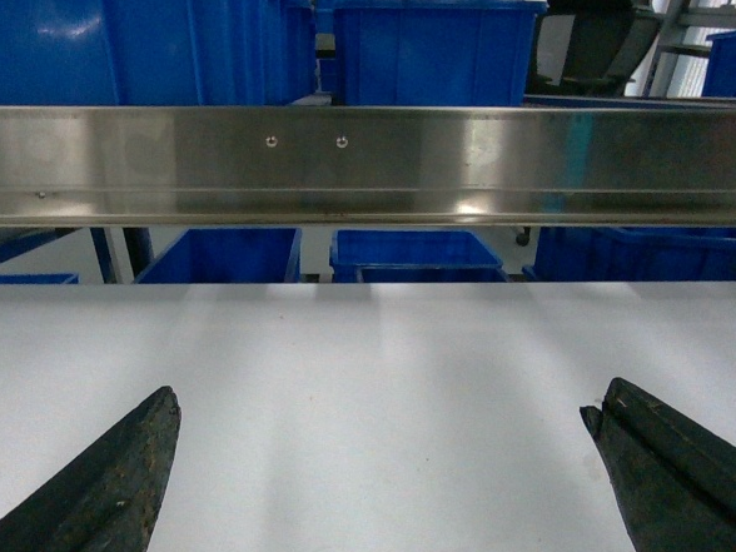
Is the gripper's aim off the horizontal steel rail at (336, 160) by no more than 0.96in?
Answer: No.
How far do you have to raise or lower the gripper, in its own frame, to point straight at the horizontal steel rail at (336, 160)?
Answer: Down 5.0cm.
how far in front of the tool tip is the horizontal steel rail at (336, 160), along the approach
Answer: 34.2cm.
